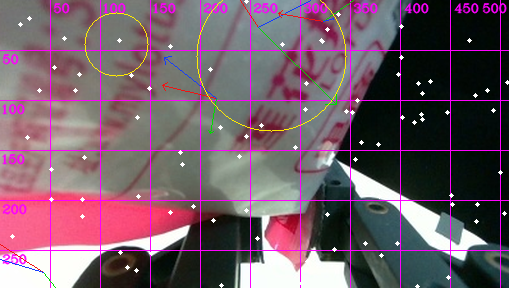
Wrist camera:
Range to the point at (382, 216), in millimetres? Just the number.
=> 69
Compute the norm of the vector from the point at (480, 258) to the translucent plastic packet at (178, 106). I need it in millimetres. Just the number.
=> 67
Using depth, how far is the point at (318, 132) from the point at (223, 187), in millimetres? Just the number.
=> 30
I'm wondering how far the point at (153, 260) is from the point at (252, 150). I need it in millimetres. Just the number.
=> 35
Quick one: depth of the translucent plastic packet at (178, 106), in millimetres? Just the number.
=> 47
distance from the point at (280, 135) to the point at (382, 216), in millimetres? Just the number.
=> 33
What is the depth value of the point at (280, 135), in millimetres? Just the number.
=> 70
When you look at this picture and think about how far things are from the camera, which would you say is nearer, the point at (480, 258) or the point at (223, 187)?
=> point at (480, 258)
